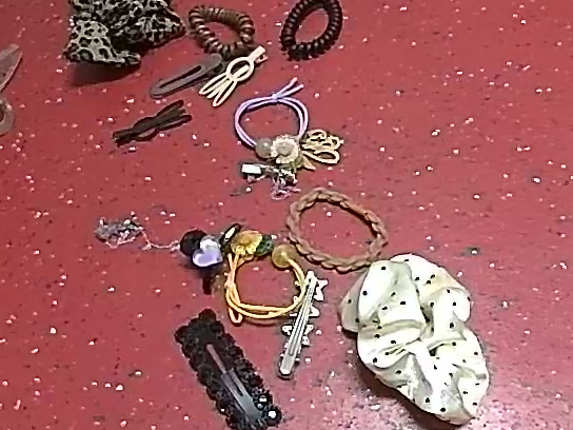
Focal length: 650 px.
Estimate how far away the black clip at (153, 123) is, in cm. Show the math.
Real span ≈ 5.4 cm
Endpoints: (115, 141), (185, 109)
Span in the image = √((185 − 115)² + (141 − 109)²) = 77 px
Distance = focal length × real span ÷ span in the image = 650 × 5.4 ÷ 77 = 45.6 cm
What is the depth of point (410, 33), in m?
0.451
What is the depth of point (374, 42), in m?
0.448
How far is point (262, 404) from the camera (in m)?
0.347
